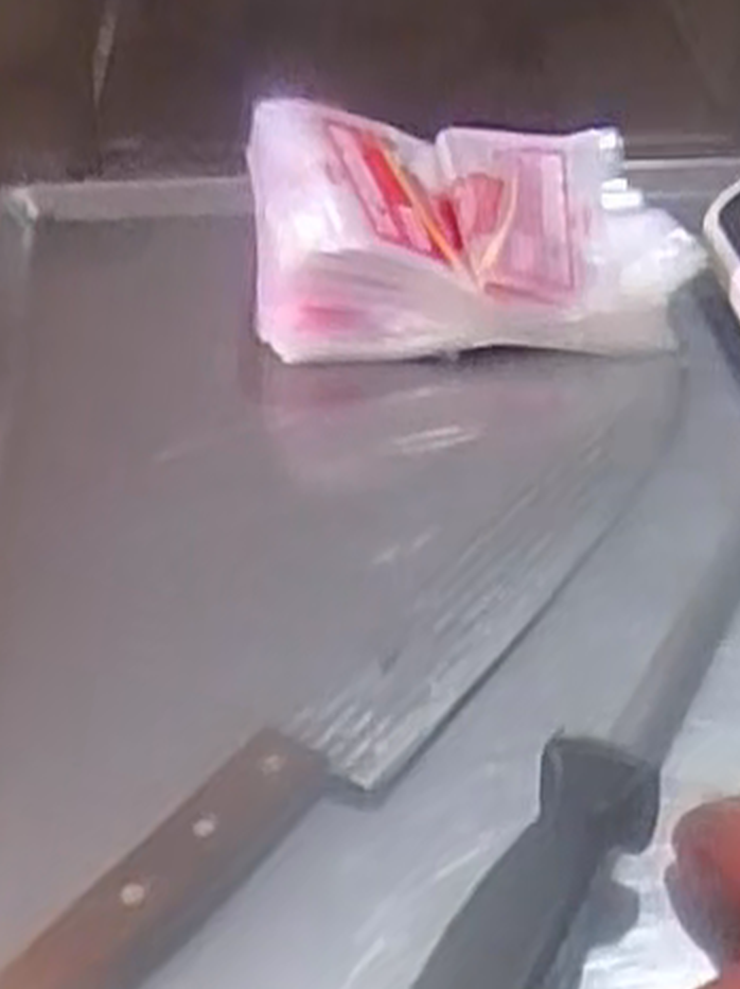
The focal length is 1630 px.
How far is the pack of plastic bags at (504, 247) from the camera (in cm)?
77.1
